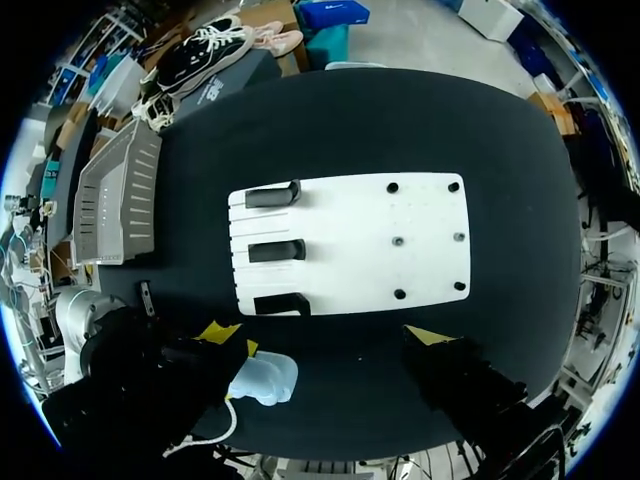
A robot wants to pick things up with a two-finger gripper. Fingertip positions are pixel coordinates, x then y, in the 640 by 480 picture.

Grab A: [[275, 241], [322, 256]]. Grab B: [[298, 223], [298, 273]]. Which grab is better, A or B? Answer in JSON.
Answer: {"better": "B", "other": "slips"}

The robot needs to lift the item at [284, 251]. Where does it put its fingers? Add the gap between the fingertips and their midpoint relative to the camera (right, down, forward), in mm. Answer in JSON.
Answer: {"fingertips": [[279, 231], [283, 268]], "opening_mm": 42, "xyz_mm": [-49, -1, 235]}

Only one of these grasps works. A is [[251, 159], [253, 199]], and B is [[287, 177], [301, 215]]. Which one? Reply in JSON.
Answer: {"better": "B", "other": "finger_hits_object"}

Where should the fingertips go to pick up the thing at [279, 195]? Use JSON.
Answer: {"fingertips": [[276, 181], [279, 217]]}

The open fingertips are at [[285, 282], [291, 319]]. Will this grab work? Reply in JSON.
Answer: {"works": true}

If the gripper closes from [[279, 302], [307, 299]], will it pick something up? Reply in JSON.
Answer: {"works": false, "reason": "too_narrow"}

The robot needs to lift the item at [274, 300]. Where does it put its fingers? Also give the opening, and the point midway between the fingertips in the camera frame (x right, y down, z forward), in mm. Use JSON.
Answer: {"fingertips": [[282, 284], [288, 318]], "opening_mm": 43, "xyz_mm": [-45, 59, 236]}

